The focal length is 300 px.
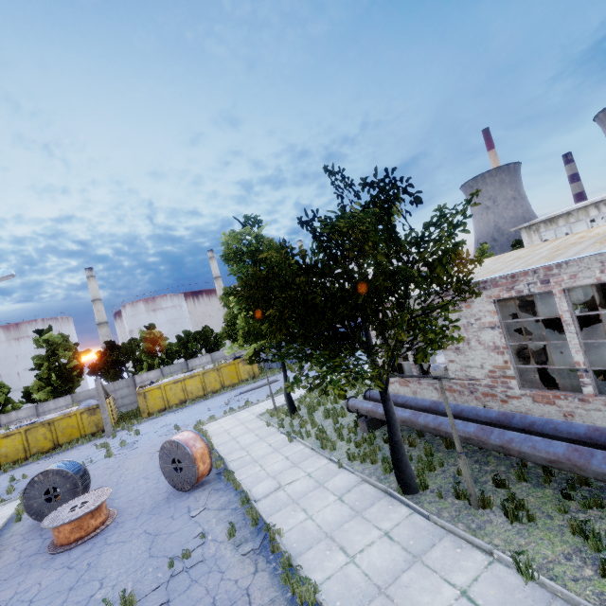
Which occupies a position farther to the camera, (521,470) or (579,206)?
(579,206)

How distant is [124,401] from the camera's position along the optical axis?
33.6m

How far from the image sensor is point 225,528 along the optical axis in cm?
889

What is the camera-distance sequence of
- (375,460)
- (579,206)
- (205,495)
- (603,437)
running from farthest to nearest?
(579,206) → (205,495) → (375,460) → (603,437)

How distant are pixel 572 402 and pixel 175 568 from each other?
1192 centimetres

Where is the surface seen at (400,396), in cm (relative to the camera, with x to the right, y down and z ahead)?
(390, 374, 1216)

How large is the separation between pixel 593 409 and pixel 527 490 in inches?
133

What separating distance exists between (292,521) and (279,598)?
226 cm

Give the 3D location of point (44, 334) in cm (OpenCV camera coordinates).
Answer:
(-2813, 346, 3303)

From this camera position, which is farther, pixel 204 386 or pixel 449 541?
pixel 204 386

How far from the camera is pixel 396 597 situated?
559 cm

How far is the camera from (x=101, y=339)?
59.0 m

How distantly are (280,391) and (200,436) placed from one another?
37.9 feet

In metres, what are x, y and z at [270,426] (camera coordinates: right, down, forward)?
(-1.79, 6.79, 16.64)

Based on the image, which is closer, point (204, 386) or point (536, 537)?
point (536, 537)

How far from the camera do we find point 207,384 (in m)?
30.8

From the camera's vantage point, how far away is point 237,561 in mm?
7523

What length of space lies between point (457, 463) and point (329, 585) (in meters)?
5.04

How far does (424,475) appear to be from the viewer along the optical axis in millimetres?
8289

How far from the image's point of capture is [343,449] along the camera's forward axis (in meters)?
11.8

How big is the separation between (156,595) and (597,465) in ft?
32.6

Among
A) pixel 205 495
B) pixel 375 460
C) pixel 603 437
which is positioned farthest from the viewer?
pixel 205 495

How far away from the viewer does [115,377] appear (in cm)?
3750
